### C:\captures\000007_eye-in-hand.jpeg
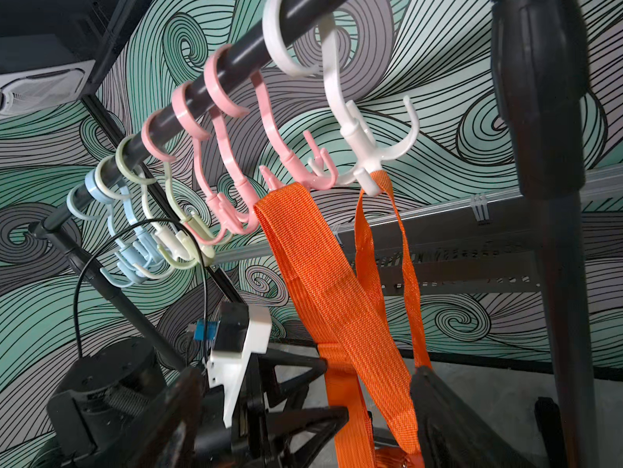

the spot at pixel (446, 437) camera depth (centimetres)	7.7
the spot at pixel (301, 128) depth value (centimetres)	53.3
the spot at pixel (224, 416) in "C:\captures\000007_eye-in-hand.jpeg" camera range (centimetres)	22.5
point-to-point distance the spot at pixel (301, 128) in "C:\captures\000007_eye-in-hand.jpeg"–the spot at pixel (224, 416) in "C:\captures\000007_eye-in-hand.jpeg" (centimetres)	46.7
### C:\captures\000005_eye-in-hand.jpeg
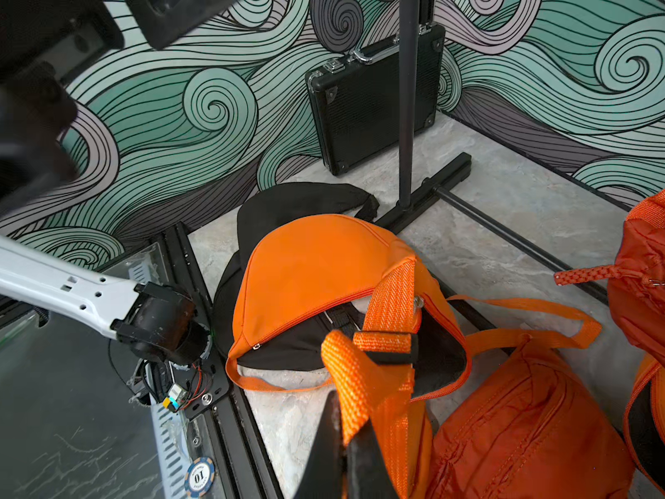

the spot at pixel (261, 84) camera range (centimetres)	59.3
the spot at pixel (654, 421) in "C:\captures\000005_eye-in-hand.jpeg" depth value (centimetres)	26.7
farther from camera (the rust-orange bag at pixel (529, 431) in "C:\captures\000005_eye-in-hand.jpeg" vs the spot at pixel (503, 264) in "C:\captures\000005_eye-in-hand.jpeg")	spot at pixel (503, 264) in "C:\captures\000005_eye-in-hand.jpeg"
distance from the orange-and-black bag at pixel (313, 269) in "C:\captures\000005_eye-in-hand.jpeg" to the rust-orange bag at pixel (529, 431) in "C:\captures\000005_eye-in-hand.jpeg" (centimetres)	33.2
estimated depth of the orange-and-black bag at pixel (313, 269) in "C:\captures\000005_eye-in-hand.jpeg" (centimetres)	46.1
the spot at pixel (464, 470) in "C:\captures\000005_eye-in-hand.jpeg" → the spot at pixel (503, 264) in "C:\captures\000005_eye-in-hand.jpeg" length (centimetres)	30.4
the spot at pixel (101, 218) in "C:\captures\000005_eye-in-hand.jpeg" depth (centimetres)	57.4
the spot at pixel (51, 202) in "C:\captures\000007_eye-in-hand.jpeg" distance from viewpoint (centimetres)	62.6
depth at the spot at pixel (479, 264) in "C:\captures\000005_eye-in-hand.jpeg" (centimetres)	48.8
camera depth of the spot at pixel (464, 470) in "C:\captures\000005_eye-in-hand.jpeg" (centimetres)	32.0
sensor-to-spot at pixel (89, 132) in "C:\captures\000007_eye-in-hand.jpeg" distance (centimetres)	70.4
